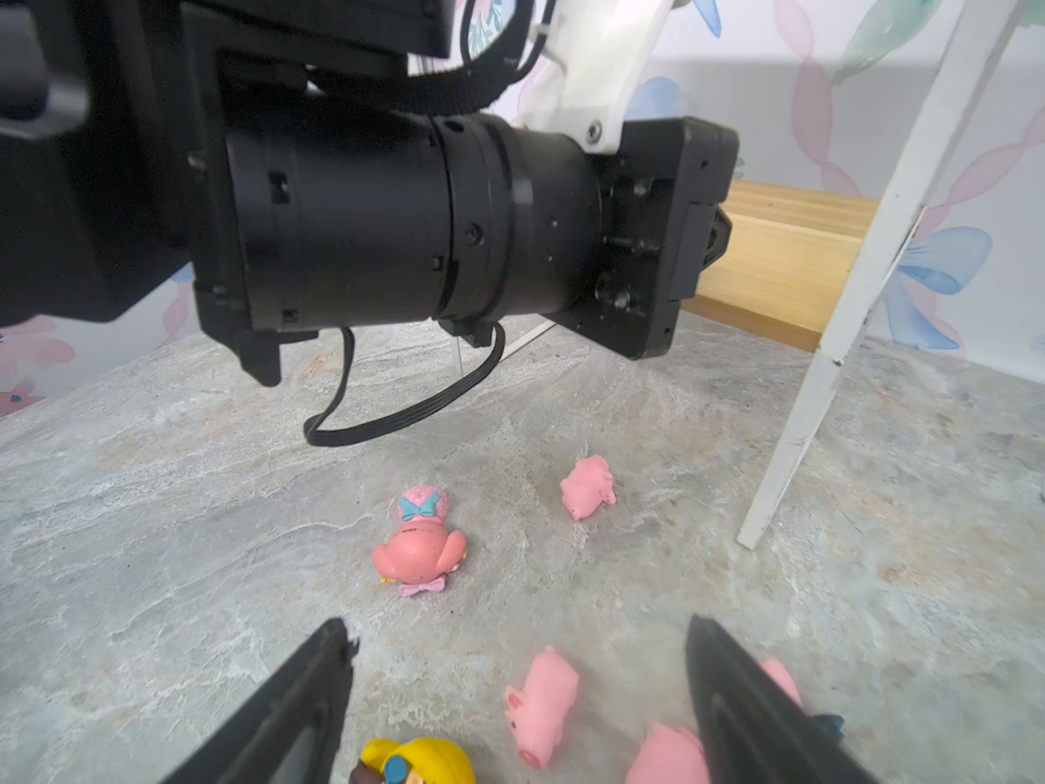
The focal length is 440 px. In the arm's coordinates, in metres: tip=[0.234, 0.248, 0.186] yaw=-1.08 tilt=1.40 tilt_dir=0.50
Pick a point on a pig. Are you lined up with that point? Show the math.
Pig: pixel (541, 703)
Where the gripper would land if lowered vertically: below the picture
Error right in the picture ≈ -0.001 m
Error up in the picture ≈ 0.043 m
Picture right, in the arm's axes = (cos(yaw), sin(yaw)) = (cos(-1.08), sin(-1.08)) = (0.471, -0.882)
Picture up, in the arm's axes = (-sin(yaw), cos(yaw)) = (0.882, 0.471)
Move = error right × picture right + error up × picture up = -0.001 × (0.471, -0.882) + 0.043 × (0.882, 0.471) = (0.037, 0.021) m
Goal = tip + move = (0.234, 0.248) + (0.037, 0.021) = (0.271, 0.269) m
Length of the move = √(0.037² + 0.021²) = 0.043 m
Lined up (within 0.02 m)? 0.043 ≥ 0.02, so no
